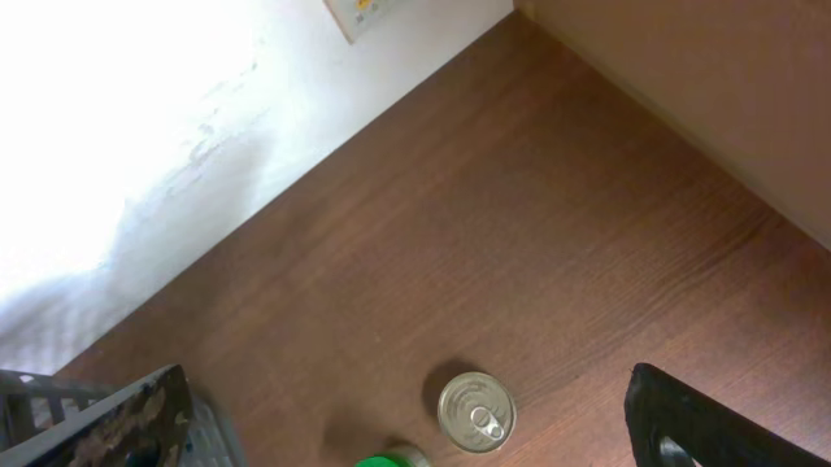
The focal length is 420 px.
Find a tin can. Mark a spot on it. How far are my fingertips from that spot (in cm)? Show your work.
Where the fingertips would meet: at (410, 386), depth ≈ 9.5 cm
Tin can: at (477, 409), depth ≈ 41.2 cm
Ahead = object depth − fingertip depth = 41.2 − 9.5 = 31.7 cm
Right of the fingertips ≈ 6.4 cm
Down from the fingertips ≈ 13.9 cm
Total distance = √(ahead² + right² + down²) = √(31.7² + 6.4² + 13.9²) = 35.2 cm
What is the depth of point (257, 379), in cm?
52.4
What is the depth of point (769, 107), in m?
0.363
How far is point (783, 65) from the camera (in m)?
0.331
